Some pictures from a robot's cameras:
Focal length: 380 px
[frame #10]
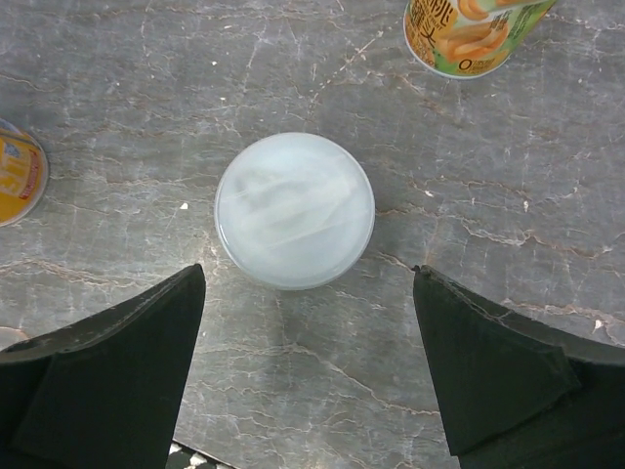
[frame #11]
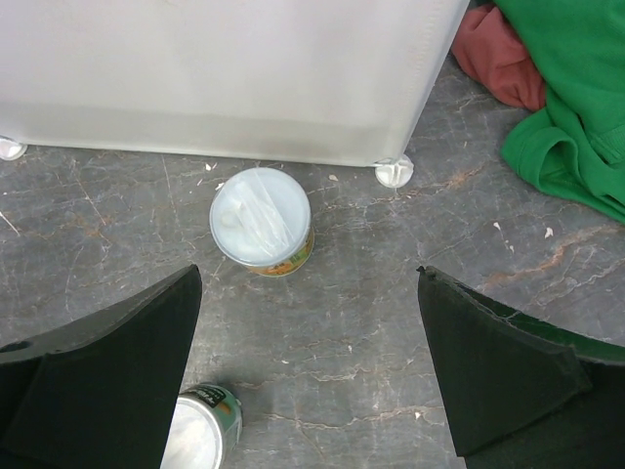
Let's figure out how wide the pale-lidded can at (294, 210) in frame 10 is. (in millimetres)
67mm.
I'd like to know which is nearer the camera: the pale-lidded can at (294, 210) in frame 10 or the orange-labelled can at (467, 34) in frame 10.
The pale-lidded can.
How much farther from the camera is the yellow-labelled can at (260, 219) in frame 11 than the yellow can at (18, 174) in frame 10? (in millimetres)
68mm.
